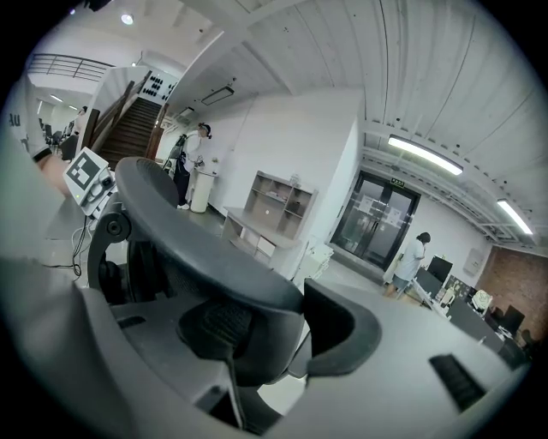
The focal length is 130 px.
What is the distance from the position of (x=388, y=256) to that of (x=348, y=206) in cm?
187.3

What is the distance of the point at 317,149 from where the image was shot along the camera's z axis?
139.4 centimetres

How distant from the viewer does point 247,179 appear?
2002mm

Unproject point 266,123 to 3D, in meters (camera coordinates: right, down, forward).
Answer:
(-0.189, -1.557, 1.823)

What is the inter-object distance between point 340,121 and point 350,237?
3165 millimetres

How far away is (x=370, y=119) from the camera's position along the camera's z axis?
5.055 ft

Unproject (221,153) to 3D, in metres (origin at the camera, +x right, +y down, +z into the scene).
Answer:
(-1.217, -1.378, 2.458)

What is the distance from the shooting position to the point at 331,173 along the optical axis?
51.69 inches

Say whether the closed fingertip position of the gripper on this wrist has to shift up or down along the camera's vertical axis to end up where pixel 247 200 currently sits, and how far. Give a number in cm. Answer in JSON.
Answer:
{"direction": "up", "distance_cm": 31.3}

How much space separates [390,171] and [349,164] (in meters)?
1.910

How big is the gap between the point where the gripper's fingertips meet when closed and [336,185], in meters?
1.721

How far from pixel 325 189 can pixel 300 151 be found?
0.605 metres

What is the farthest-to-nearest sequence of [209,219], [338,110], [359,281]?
1. [359,281]
2. [209,219]
3. [338,110]

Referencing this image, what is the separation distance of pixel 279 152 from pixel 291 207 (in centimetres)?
84.1

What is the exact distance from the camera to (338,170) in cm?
136.0

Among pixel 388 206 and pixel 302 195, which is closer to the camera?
pixel 302 195

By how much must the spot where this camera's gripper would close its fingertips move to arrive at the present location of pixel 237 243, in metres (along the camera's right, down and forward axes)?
(-0.579, 0.304, 1.686)

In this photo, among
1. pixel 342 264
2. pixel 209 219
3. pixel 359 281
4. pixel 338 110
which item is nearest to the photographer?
pixel 338 110

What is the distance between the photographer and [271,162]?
175.0 cm

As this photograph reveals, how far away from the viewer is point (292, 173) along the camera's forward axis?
156.9 cm

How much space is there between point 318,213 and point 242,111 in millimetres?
2600

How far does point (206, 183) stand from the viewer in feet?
6.677

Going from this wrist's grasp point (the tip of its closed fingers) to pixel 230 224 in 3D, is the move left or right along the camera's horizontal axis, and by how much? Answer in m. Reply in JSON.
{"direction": "left", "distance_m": 0.651}

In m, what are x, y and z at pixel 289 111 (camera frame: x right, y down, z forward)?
(0.172, -1.583, 1.595)

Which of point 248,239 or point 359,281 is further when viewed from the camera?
point 359,281

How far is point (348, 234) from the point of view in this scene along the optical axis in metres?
3.515

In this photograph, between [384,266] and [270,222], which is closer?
[270,222]
